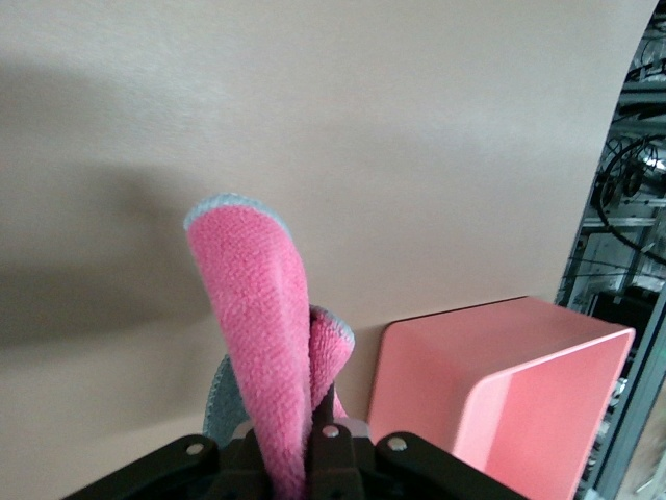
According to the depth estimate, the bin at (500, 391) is 49.2 centimeters from the camera.
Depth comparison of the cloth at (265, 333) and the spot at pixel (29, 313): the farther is the spot at pixel (29, 313).
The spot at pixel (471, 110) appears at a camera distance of 31.9 centimeters.
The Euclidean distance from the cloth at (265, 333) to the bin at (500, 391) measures 46.5 centimeters.
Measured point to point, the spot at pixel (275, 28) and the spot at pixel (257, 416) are 20.0 centimeters apart.
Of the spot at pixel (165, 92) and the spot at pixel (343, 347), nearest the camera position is the spot at pixel (343, 347).
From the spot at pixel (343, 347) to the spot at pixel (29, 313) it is 16.6 centimeters.
